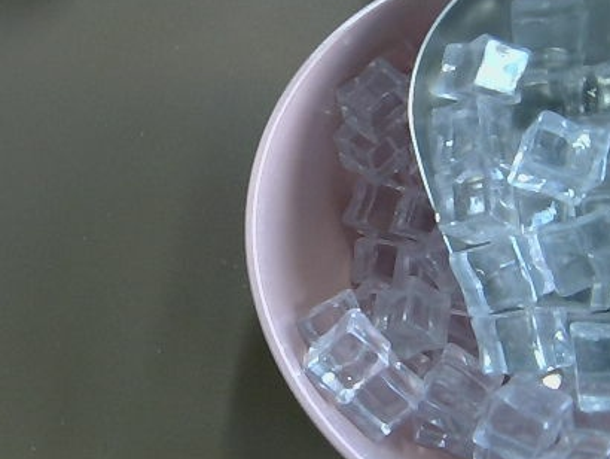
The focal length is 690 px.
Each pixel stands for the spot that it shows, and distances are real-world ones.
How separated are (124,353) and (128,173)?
0.090m

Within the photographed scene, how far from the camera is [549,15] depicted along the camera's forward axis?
25.2 centimetres

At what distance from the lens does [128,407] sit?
0.308m

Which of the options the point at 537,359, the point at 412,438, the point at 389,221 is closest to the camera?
the point at 537,359

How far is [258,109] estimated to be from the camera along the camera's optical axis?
0.348 m

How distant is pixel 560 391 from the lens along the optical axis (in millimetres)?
232

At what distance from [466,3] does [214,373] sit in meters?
0.186

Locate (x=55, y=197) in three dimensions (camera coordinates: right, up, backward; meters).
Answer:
(-0.125, 0.016, -0.336)

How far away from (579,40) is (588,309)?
0.096 metres

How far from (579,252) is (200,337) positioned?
0.550 ft

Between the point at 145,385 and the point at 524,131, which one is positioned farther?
the point at 145,385

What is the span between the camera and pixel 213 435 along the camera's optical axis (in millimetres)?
305

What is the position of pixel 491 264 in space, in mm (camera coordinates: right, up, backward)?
(62, -12, -236)

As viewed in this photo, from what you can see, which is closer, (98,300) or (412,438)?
(412,438)

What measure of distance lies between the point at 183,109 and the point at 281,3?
78 millimetres

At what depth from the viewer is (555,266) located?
0.232 meters

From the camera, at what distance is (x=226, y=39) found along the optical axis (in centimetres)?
35.9

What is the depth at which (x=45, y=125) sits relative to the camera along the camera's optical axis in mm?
346

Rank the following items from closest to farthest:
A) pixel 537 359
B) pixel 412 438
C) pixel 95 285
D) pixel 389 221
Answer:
pixel 537 359
pixel 412 438
pixel 389 221
pixel 95 285

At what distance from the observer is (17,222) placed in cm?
33.2

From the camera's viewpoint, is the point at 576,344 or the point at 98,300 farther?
the point at 98,300

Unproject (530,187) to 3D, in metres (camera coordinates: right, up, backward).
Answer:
(0.076, 0.014, -0.241)

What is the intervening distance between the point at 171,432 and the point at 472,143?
17.9 cm
